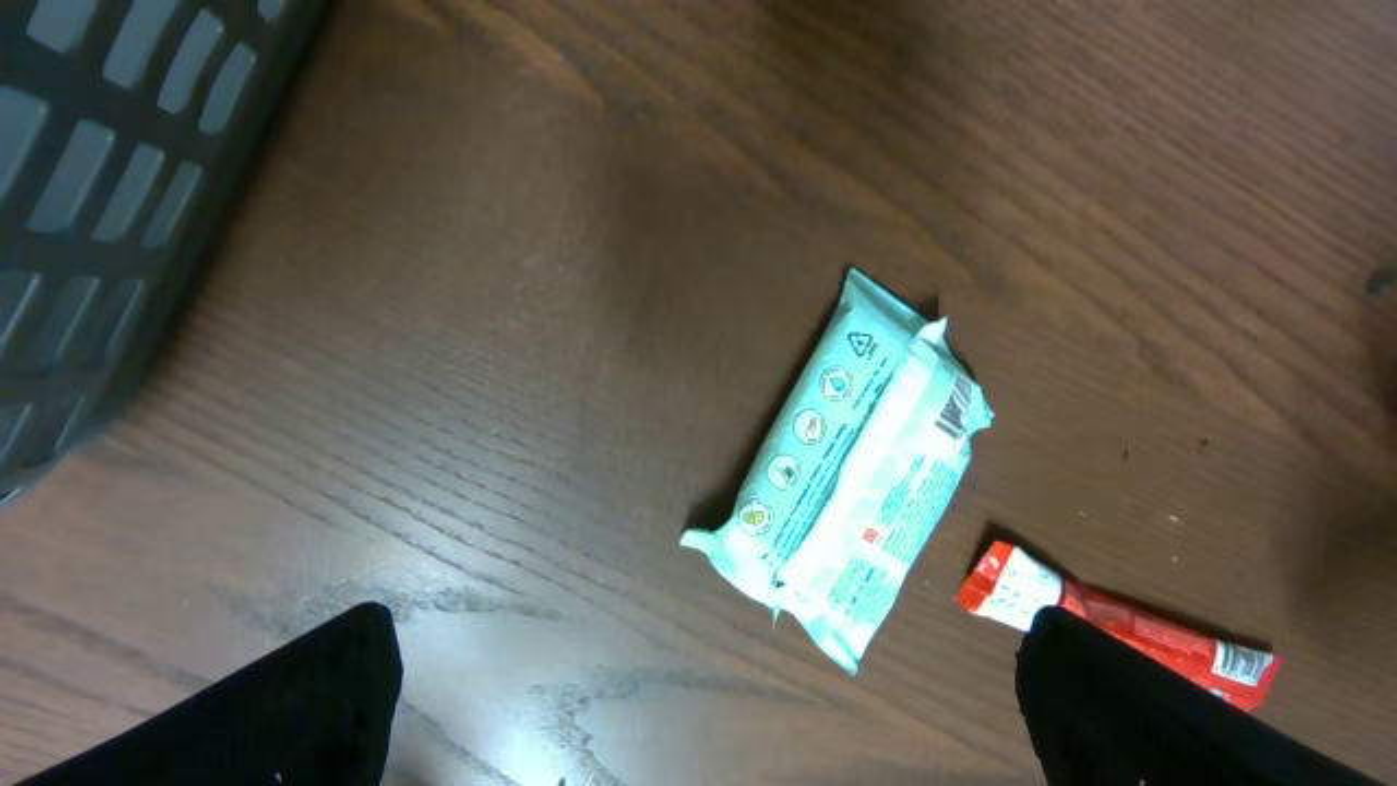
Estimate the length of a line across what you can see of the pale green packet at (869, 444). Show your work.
Actual size ≈ 12.9 cm
Edge pixels: (768, 605), (946, 322)
Apparent size = √((946 - 768)² + (605 - 322)²) = 334 px
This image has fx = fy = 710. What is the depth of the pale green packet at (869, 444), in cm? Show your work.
Depth = focal length × actual size / apparent size = 710 × 12.9 / 334 = 27.4 cm
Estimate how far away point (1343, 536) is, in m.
0.321
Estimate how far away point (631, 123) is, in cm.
26.4
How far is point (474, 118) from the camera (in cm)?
25.6
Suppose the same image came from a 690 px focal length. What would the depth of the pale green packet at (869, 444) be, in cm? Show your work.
Depth = focal length × actual size / apparent size = 690 × 12.9 / 334 = 26.6 cm
